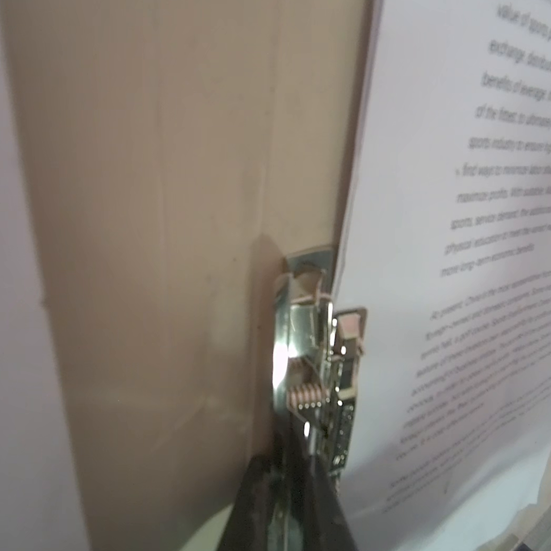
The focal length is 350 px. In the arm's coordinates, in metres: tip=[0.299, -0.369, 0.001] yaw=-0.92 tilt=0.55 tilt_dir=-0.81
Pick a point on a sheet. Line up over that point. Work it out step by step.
Sheet: at (545, 69)
Going straight down, the gripper lands at: (281, 478)
Gap right in the picture: about 0.082 m
Gap up in the picture: about 0.095 m
Picture right, in the arm's axes = (cos(yaw), sin(yaw)) = (cos(-0.92), sin(-0.92)) = (0.606, -0.796)
Picture up, in the arm's axes = (-sin(yaw), cos(yaw)) = (0.796, 0.606)
Move = gap right * picture right + gap up * picture up = 0.082 * (0.606, -0.796) + 0.095 * (0.796, 0.606) = (0.125, -0.008) m
Target = tip + move = (0.299, -0.369) + (0.125, -0.008) = (0.424, -0.377) m
Distance to move = sqrt(0.125^2 + (-0.008)^2) = 0.125 m
Already lined up (within 0.02 m)? 0.125 >= 0.02, so no
